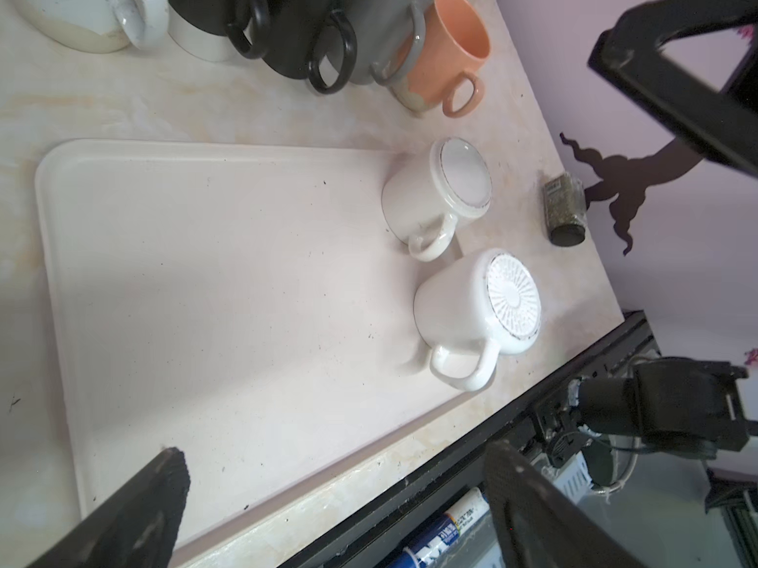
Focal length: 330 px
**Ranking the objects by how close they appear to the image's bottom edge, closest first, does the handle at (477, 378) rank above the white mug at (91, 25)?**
Yes

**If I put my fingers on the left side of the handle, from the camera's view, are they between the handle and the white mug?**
Yes

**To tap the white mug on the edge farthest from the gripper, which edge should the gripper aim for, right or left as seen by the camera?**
Left

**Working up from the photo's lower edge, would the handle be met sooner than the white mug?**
Yes

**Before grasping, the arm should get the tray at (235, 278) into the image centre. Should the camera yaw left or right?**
Left

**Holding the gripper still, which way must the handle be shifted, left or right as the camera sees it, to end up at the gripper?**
Left

